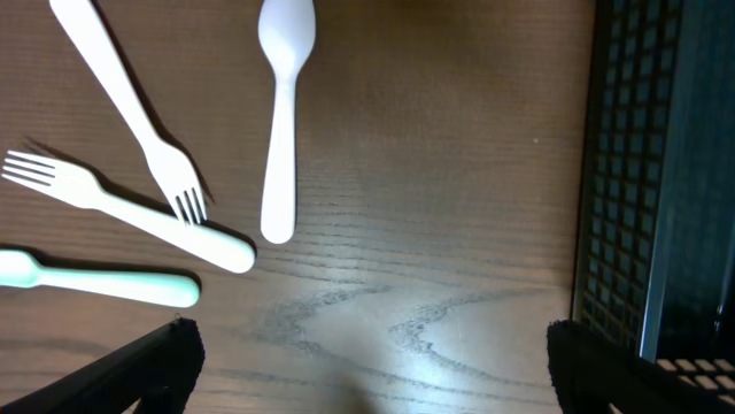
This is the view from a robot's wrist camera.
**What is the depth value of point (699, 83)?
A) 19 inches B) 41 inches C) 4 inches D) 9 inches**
D) 9 inches

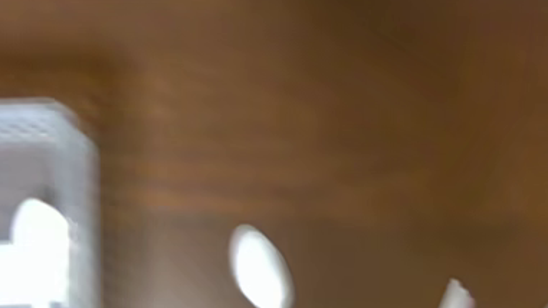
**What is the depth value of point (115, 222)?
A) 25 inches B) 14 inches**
B) 14 inches

